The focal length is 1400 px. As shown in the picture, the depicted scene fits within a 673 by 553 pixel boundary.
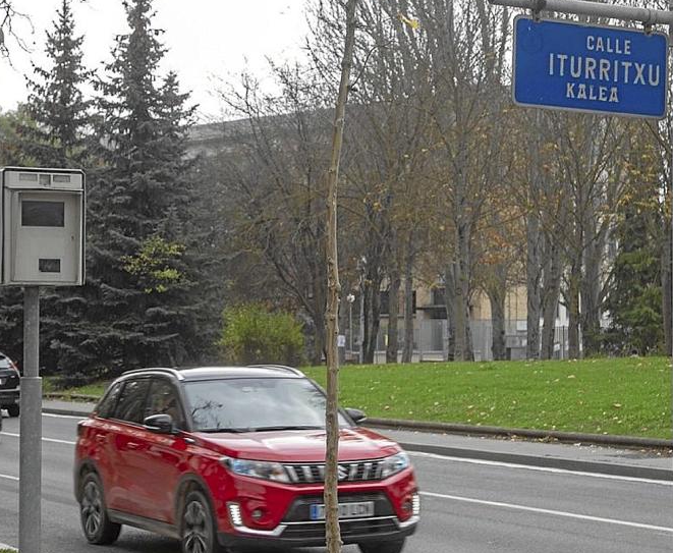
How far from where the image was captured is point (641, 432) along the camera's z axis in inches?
870

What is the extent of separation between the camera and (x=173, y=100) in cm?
4714

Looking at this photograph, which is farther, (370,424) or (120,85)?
(120,85)

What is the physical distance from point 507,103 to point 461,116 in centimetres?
154

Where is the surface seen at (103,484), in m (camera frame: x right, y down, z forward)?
(-2.10, 1.87, 12.62)

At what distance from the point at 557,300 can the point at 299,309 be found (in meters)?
16.8

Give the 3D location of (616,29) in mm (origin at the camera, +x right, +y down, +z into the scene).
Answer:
(1429, -1263, 7155)

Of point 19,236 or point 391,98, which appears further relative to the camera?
point 391,98

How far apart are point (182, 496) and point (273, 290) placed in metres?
54.4

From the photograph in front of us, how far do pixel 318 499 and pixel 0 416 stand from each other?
15392mm

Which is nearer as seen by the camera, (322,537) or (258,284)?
(322,537)

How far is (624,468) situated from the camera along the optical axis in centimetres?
1880

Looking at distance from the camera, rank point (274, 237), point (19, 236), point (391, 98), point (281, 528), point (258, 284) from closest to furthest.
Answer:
point (19, 236) → point (281, 528) → point (391, 98) → point (274, 237) → point (258, 284)

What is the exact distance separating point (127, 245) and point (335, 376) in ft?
133

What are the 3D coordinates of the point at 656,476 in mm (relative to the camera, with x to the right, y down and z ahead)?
(4177, 2607, 18316)

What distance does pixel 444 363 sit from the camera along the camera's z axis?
3840 cm

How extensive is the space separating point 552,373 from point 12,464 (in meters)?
13.7

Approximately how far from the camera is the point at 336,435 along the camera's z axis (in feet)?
19.8

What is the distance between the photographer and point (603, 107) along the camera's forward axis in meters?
7.16

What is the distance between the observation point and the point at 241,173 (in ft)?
184

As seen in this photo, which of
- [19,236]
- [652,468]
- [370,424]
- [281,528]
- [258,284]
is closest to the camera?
[19,236]

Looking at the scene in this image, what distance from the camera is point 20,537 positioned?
8.39m

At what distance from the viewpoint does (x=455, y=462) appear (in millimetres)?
20903
